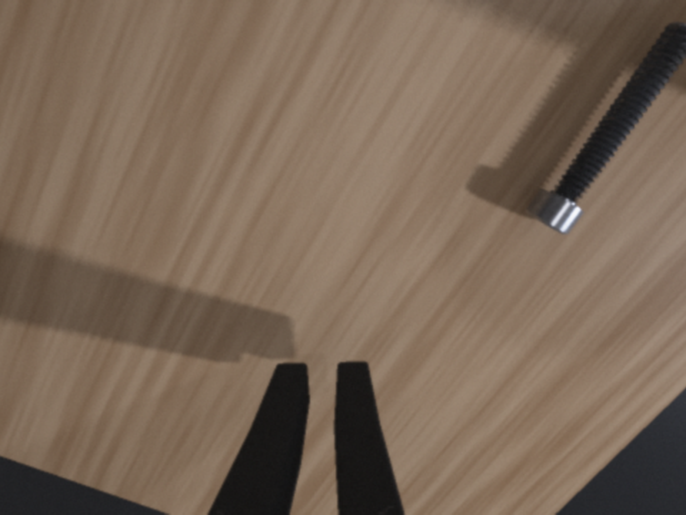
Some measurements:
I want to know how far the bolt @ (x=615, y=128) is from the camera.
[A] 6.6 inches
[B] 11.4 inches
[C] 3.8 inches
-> [C]
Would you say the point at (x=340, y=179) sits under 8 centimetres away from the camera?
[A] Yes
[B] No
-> [B]
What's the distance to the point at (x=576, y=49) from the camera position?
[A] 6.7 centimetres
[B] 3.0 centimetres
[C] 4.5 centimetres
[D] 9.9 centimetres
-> [D]
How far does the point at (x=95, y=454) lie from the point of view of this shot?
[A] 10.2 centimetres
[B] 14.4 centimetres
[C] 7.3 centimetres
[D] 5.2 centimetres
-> [B]
